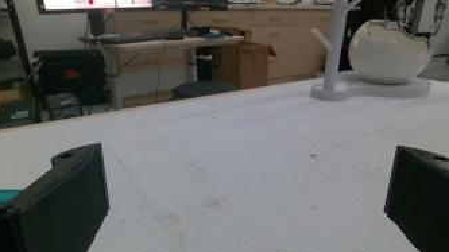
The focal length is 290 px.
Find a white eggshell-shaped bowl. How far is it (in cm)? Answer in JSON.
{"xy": [388, 54], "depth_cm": 49.0}
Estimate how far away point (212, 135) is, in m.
0.35
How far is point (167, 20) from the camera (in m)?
2.39
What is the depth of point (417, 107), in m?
0.45
